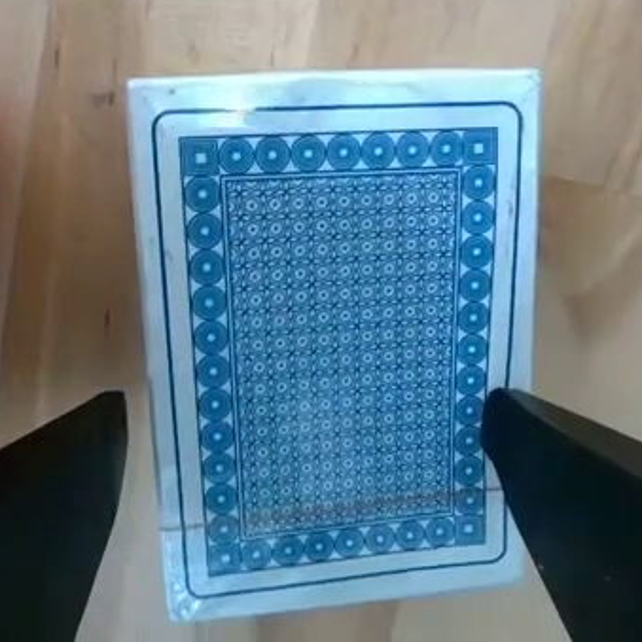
how far to strafe and how far to raise or lower to aim at the blue card pack
(in inches)

right 0.1 in / up 0.7 in

